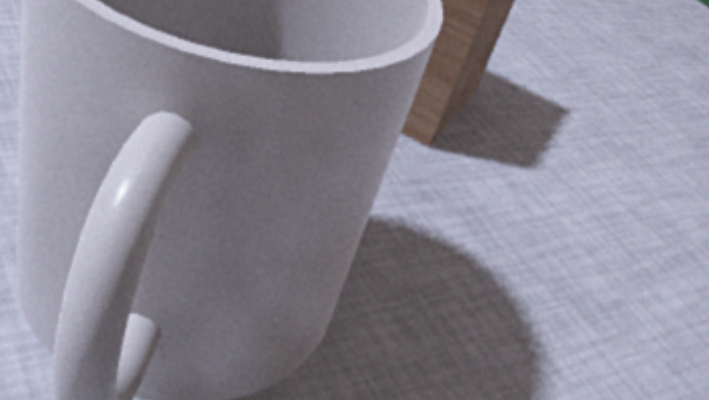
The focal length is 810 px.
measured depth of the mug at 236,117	13.5 cm
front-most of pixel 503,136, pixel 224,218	pixel 224,218
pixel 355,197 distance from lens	16.5 cm
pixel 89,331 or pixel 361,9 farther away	pixel 361,9
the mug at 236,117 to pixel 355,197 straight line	3.8 cm
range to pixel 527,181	29.3 cm
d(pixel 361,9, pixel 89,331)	10.8 cm
